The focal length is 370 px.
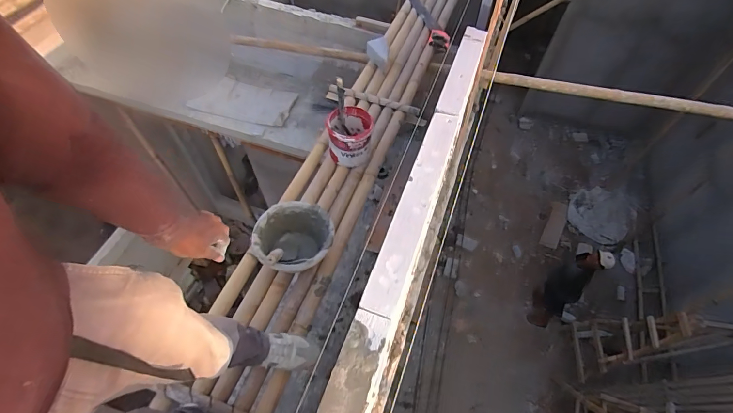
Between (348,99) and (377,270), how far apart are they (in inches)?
45.49

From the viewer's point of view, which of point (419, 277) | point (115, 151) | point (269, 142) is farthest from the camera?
point (269, 142)

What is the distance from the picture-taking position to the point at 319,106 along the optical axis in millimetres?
2550

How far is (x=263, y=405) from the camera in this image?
108.0 centimetres

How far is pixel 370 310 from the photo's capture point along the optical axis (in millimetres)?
735

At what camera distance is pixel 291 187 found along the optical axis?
5.047ft

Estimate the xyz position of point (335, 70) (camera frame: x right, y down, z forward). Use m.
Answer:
(-0.212, -0.926, 2.489)

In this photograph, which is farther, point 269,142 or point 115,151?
point 269,142

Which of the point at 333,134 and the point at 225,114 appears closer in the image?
the point at 333,134

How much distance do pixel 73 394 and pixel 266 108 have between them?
2314 mm

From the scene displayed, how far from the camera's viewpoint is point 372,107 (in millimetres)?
1746

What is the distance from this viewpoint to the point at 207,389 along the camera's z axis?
1099 mm

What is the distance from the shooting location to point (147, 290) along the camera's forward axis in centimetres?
56.0

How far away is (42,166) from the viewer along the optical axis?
0.342m

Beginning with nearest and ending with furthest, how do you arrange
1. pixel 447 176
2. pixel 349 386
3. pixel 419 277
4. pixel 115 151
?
pixel 115 151 < pixel 349 386 < pixel 419 277 < pixel 447 176

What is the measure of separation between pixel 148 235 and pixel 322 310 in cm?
137.6

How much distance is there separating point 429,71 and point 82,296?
75.62 inches

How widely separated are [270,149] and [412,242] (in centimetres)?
187.0

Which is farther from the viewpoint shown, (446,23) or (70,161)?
(446,23)

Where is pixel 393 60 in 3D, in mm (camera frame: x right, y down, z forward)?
(149, -808, 2021)

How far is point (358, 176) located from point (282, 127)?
112.8cm

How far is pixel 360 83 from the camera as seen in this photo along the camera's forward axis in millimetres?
1907

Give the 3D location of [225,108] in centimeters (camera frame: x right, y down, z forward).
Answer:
(-95.5, -66.9, 250.2)
